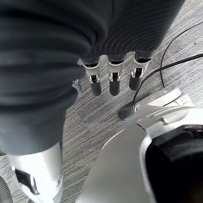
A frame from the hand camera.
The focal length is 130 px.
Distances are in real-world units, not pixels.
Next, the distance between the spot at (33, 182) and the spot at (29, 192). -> Looks like 1.0 centimeters.
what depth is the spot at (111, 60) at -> Close to 16.8 centimeters.
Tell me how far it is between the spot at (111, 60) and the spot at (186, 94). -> roughly 51.8 centimeters
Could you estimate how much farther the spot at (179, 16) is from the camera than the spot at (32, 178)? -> Close to 46.2 centimeters.
